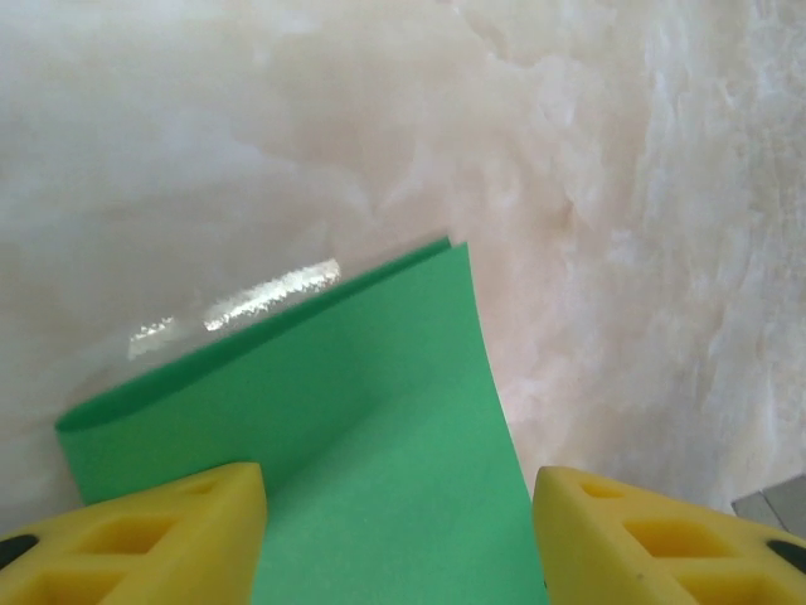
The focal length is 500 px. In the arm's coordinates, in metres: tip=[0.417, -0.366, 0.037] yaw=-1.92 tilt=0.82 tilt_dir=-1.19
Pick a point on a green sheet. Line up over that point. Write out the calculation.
Green sheet: at (359, 397)
Where the gripper would land: (347, 467)
Offset right in the image ~ 0.002 m
Offset up in the image ~ 0.016 m
Image right, in the arm's axes = (cos(yaw), sin(yaw)) = (cos(-1.92), sin(-1.92)) = (-0.342, -0.940)
Image up, in the arm's axes = (-sin(yaw), cos(yaw)) = (0.940, -0.342)
Move = offset right * image right + offset up * image up = 0.002 * (-0.342, -0.940) + 0.016 * (0.940, -0.342) = (0.014, -0.007) m
New position = tip + move = (0.417, -0.366) + (0.014, -0.007) = (0.431, -0.373) m
Distance to move = sqrt(0.014**2 + (-0.007)**2) = 0.016 m
Lined up before moving (within 0.02 m)? 0.016 < 0.02, so yes
